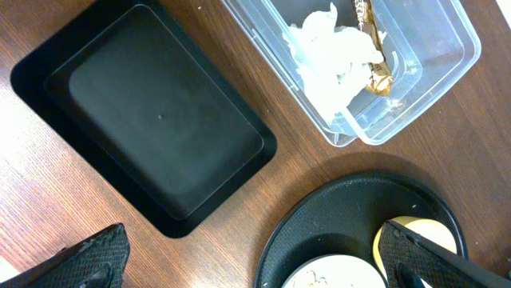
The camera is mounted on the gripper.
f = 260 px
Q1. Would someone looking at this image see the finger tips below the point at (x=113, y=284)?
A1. No.

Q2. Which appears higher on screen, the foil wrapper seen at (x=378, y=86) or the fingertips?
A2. The foil wrapper seen at (x=378, y=86) is higher in the camera image.

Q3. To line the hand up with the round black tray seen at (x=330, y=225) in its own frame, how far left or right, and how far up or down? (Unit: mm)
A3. Go 115mm to the right and 213mm down.

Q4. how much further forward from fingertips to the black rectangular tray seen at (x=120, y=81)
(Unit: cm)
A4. It's 26.4cm.

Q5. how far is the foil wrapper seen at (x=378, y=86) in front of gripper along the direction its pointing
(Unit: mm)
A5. 295mm in the pointing direction.

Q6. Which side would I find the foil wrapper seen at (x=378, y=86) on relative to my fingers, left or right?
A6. I'd say right.

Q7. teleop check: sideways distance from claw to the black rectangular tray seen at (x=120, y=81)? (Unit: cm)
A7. Close to 17.6cm to the left.

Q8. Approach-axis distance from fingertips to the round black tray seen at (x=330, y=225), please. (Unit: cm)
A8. Roughly 23.2cm ahead of the tips.

